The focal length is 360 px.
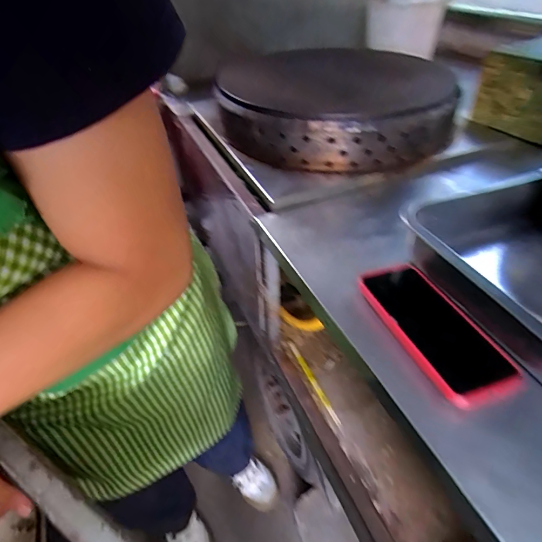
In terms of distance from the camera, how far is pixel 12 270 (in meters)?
0.189

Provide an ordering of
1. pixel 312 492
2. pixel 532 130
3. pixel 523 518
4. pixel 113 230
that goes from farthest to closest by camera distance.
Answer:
pixel 312 492 → pixel 532 130 → pixel 523 518 → pixel 113 230

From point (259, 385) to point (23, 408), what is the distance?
0.789 m

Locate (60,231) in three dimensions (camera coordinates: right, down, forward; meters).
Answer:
(-0.113, -0.021, 0.190)

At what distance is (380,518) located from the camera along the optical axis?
1.625 ft

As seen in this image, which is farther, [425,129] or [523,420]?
[425,129]

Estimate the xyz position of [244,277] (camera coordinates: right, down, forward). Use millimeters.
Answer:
(-51, 12, 693)

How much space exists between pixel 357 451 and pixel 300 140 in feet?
1.647

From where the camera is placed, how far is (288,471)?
1011 millimetres

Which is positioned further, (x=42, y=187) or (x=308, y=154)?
(x=308, y=154)

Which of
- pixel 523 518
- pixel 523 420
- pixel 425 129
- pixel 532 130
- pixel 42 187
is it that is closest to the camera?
pixel 42 187

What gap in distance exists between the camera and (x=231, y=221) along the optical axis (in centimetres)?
65.7

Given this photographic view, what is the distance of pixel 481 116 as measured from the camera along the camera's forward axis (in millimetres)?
726

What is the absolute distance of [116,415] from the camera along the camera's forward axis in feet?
1.476

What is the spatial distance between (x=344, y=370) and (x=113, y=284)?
1.811ft

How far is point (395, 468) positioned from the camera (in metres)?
0.546

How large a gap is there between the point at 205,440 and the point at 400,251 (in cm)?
47.5

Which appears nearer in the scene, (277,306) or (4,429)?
(4,429)

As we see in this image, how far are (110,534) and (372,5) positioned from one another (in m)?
1.162

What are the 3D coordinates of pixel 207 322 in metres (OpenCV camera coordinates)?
(-0.087, 0.070, 0.490)

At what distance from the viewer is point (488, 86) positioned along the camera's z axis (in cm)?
66.2

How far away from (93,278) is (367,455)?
0.525 m

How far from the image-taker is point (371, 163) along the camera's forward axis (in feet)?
1.891
